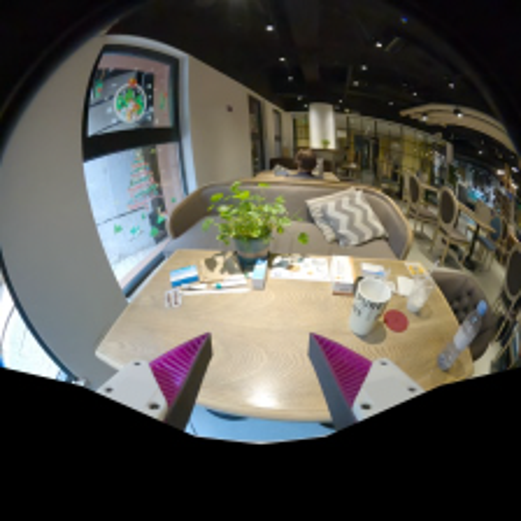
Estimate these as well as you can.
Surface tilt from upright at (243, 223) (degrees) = 27
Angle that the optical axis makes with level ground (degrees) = 32
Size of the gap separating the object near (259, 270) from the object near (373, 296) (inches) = 11.0
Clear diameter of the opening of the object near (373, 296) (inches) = 3.2
